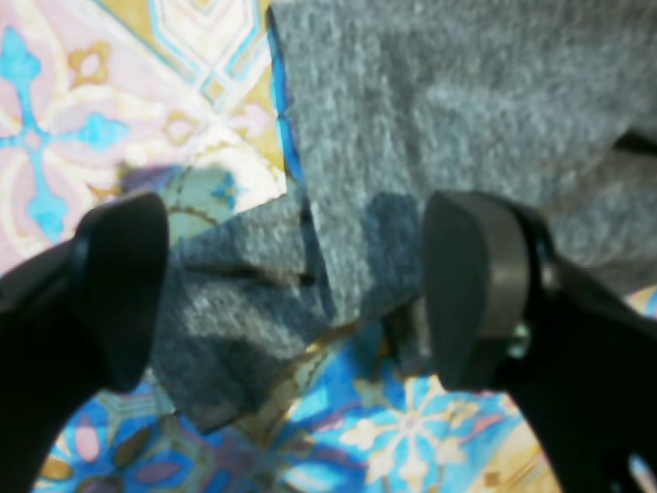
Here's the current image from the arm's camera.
Which is farther out, the point at (52, 214) or the point at (288, 382)?

point at (288, 382)

Estimate the distance that separates the point at (288, 382) and the point at (593, 138). In millimeters, please. Leave out the unit.

144

So how far away from us is the point at (585, 61) in this picture? In millimeters, please. Leave out the unit.

177

i need the depth for the point at (241, 234)
In millimeters, please. Leave out the unit.

161

Q: distance between the point at (52, 214) and the point at (258, 285)? In millimeters, please. Leave out the unit.

76

What is the depth value of the point at (258, 285)? In millimeters, please. Leave out the unit.

163

